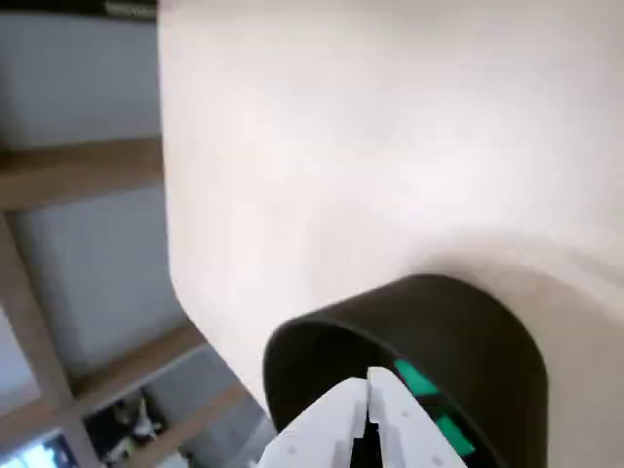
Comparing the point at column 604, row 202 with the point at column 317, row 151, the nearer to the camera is the point at column 604, row 202.
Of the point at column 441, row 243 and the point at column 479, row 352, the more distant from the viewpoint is the point at column 441, row 243.
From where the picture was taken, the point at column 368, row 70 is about nineteen centimetres away.
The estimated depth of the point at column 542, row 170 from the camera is fifteen centimetres.
